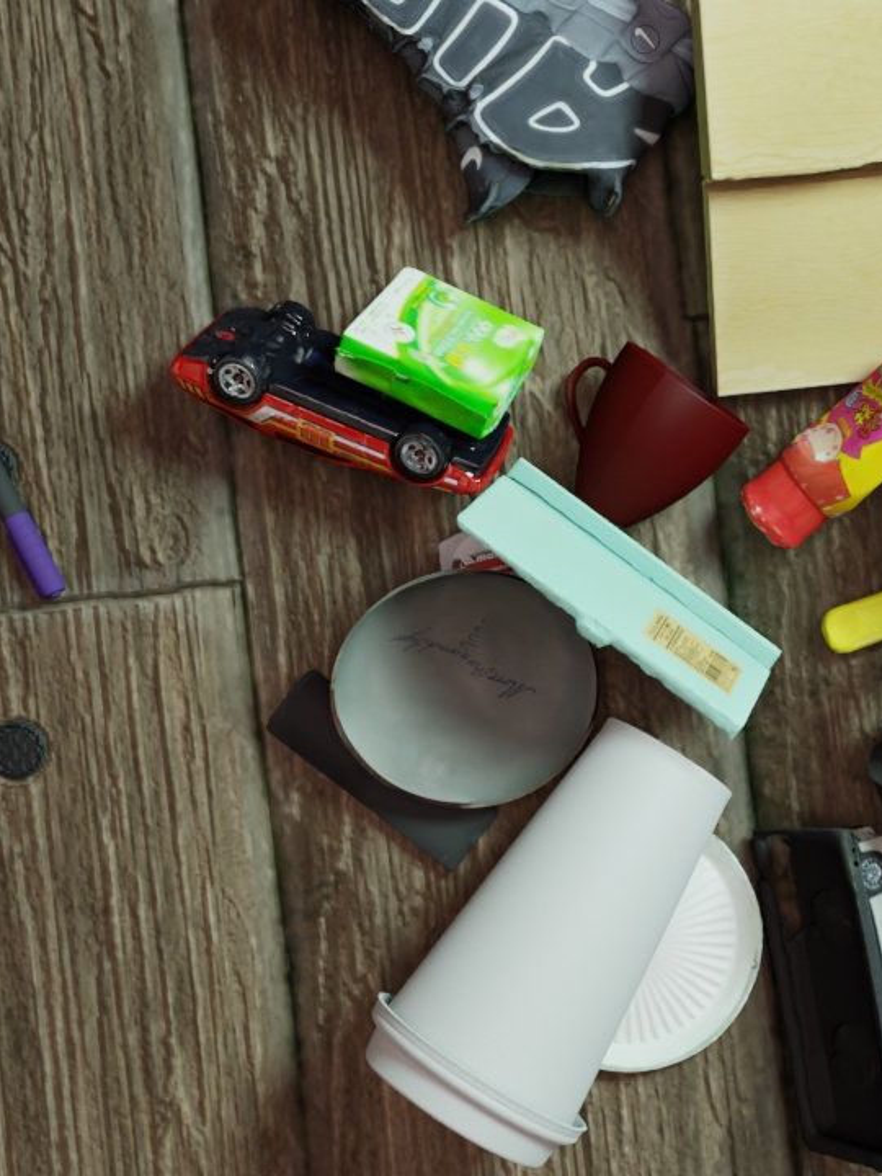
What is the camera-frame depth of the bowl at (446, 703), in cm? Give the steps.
Edges: (329, 686), (597, 686)
True size across the line of sight: about 15.2 cm
Apparent size = 597 - 329 = 268 px
Focal length: about 1500 px
Distance from the camera = focal length * true size / apparent size = 1500 * 15.2 / 268 = 85.1 cm
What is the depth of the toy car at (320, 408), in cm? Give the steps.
Edges: (199, 331), (495, 477)
True size across the line of sight: about 18.9 cm
Apparent size = sqrt((495 - 199)^2 + (477 - 331)^2) = 330 px
Distance from the camera = focal length * true size / apparent size = 1500 * 18.9 / 330 = 85.9 cm
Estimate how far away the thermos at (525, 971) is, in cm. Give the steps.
Edges: (686, 759), (443, 1124)
True size across the line of sight: about 24.0 cm
Apparent size = sqrt((686 - 443)^2 + (1124 - 759)^2) = 438 px
Distance from the camera = focal length * true size / apparent size = 1500 * 24.0 / 438 = 82.2 cm
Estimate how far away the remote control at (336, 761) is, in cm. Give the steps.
Edges: (284, 695), (475, 844)
True size across the line of sight: about 14.2 cm
Apparent size = sqrt((475 - 284)^2 + (844 - 695)^2) = 242 px
Distance from the camera = focal length * true size / apparent size = 1500 * 14.2 / 242 = 88.0 cm
